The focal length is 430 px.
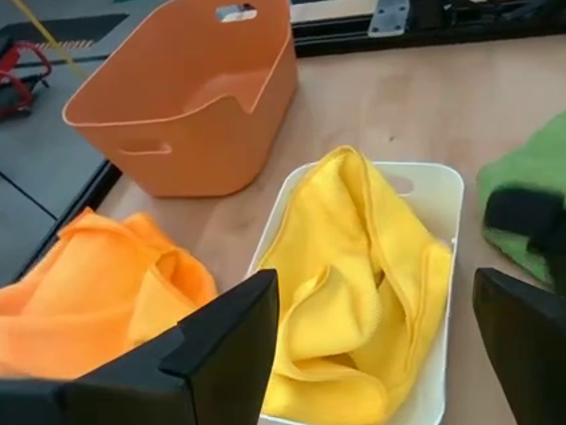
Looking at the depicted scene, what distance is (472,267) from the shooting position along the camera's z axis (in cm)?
33.0

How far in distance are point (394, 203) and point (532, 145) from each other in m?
0.166

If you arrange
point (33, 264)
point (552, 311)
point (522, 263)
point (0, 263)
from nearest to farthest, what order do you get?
point (552, 311) → point (522, 263) → point (33, 264) → point (0, 263)

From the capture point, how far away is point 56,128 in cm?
268.2

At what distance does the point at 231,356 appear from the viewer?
7.4 centimetres

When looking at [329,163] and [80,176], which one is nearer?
[329,163]

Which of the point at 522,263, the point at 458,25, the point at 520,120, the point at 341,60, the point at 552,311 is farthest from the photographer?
the point at 341,60

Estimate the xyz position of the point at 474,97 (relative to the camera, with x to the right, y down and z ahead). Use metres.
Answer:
(0.217, -0.130, 0.467)

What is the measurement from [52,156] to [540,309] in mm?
2732

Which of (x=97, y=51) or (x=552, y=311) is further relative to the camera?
(x=97, y=51)

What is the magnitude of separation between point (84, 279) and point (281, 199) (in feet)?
0.653

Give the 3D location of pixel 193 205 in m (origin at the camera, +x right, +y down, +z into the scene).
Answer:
(-0.095, -0.007, 0.487)

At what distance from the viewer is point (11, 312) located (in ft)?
1.276

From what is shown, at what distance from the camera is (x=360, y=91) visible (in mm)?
540

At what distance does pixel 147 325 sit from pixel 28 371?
4.72 inches

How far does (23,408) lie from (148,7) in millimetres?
4124

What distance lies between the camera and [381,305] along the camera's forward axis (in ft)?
0.901

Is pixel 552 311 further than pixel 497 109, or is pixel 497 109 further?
pixel 497 109

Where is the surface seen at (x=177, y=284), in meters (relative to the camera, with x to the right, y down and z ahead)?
(-0.093, 0.065, 0.400)

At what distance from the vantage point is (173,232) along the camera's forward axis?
468mm

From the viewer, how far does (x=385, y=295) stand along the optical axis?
0.936 feet

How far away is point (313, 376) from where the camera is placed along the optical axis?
232 mm

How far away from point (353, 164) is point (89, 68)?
10.747ft
